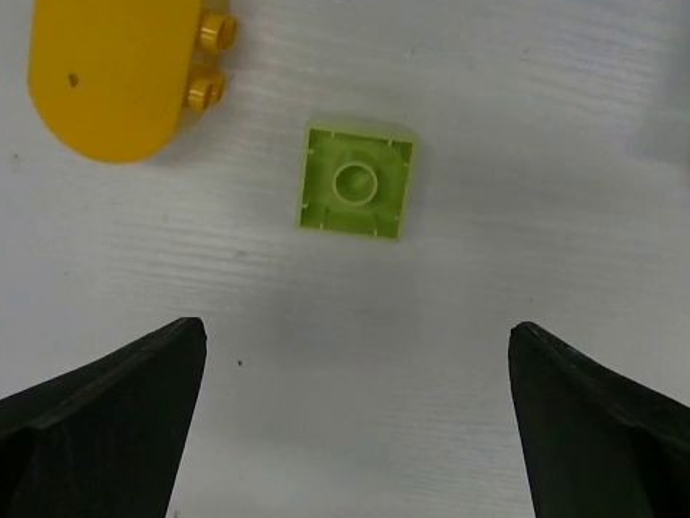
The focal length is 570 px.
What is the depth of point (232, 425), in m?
0.222
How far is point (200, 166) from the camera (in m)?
0.182
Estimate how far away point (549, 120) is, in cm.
18.0
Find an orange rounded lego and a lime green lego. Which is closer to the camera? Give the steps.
Orange rounded lego: at (124, 32), depth ~ 13.6 cm
Lime green lego: at (357, 181), depth ~ 16.6 cm
Depths: 13.6 < 16.6
Closer: orange rounded lego
